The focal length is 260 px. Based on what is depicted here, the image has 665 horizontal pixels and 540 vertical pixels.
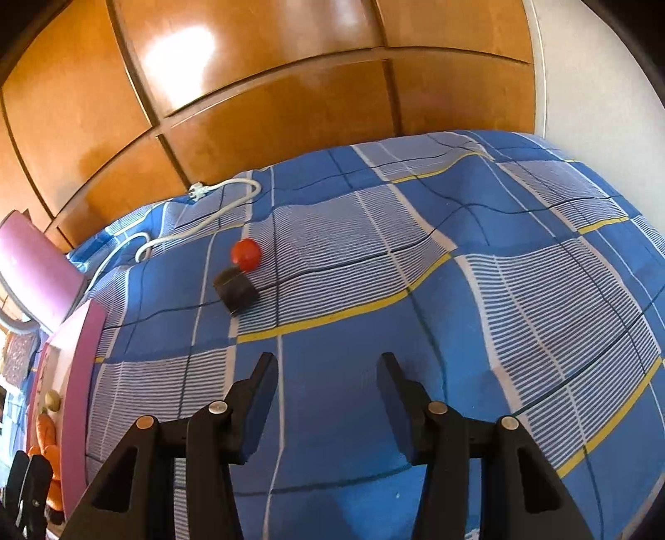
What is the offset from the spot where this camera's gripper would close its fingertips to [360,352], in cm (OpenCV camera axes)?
(1.9, 0.1, 2.0)

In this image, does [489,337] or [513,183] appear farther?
[513,183]

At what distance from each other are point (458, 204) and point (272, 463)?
0.234 metres

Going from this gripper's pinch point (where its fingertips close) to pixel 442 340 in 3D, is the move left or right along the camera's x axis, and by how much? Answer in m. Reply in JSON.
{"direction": "right", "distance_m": 0.062}

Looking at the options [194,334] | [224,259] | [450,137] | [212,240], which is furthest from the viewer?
[450,137]

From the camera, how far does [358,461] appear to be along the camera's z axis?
10.3 centimetres

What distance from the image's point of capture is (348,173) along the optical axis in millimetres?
299

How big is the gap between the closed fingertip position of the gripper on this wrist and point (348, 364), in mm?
21

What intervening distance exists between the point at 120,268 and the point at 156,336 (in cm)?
17.1

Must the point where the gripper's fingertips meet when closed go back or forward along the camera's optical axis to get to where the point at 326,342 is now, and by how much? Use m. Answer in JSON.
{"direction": "forward", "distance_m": 0.031}

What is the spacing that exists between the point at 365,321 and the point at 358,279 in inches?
1.50

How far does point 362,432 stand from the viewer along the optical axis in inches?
4.48

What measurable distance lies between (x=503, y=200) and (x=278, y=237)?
0.236m

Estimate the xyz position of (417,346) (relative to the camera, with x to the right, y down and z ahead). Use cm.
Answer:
(5.1, 3.2, 13.6)

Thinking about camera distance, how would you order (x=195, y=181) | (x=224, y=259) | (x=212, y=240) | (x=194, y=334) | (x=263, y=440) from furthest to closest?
(x=195, y=181), (x=212, y=240), (x=224, y=259), (x=194, y=334), (x=263, y=440)

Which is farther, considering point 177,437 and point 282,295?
point 282,295

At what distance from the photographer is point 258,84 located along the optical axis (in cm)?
28.9

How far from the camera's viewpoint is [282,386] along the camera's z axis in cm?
14.5

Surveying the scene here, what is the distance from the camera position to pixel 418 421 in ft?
0.225

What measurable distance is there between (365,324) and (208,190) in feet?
1.189

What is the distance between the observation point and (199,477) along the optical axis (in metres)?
0.045

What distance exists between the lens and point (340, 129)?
0.368m

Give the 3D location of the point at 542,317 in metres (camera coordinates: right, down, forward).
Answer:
(0.144, 0.018, 0.125)

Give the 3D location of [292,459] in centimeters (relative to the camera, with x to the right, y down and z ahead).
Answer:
(-1.8, 8.9, 11.2)

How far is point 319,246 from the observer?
0.221 m

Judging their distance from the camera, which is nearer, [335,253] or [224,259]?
[335,253]

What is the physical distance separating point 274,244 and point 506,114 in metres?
0.557
